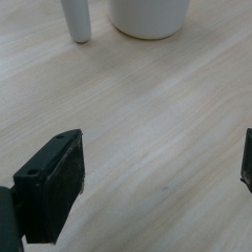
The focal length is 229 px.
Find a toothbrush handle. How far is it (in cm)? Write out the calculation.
Location: (77, 20)
Edge pixels: (67, 22), (89, 20)
Apparent size = √((89 - 67)² + (22 - 20)²) = 22 px
True size ≈ 1.7 cm
Depth = focal length × true size / apparent size = 229 × 1.7 / 22 = 17.7 cm
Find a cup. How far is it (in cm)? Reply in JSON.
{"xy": [148, 16], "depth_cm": 17.9}
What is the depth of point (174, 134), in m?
0.151
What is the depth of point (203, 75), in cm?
18.2
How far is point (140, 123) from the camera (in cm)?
15.3
